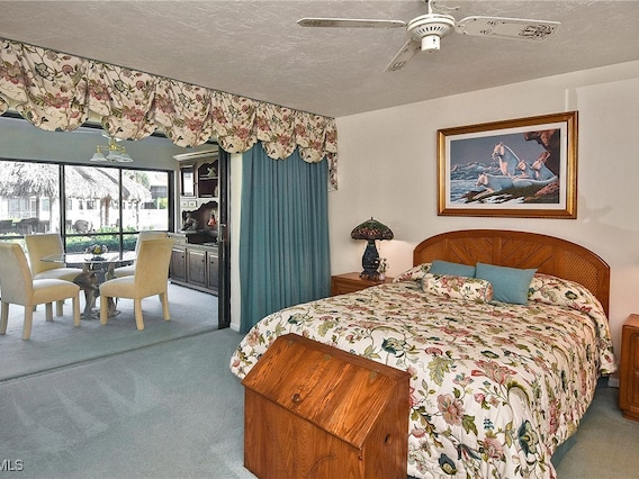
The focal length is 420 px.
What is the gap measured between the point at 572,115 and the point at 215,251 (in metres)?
4.71

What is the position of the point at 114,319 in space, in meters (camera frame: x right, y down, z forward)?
(-2.47, 0.97, 4.97)

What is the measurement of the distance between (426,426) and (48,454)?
80.2 inches

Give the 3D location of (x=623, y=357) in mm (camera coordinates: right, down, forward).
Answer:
(1996, 772, 2833)

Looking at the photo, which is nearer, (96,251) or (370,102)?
(370,102)

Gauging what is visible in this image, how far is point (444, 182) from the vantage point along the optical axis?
4.13 meters

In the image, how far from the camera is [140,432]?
2513mm

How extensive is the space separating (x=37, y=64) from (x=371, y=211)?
3.31 m

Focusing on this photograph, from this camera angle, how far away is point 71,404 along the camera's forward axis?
2.85 metres

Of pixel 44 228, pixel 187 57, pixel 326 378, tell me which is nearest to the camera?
pixel 326 378

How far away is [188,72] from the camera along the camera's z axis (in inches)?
129

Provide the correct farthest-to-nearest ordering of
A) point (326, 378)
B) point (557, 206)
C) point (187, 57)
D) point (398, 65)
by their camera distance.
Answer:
point (557, 206), point (187, 57), point (398, 65), point (326, 378)

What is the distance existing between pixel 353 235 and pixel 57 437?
3.08 meters

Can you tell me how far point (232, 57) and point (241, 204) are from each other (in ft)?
5.59

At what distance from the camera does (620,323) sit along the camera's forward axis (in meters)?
3.25

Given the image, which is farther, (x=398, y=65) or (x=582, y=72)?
(x=582, y=72)

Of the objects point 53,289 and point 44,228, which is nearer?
point 53,289

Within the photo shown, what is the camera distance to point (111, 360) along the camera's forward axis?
365 cm

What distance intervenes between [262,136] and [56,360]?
2782mm

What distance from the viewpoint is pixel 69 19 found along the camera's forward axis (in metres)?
2.36

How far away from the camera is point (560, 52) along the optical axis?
2937 mm

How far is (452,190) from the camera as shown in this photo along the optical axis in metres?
4.09

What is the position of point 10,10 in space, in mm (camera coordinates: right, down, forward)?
(-1693, -1254, 2252)
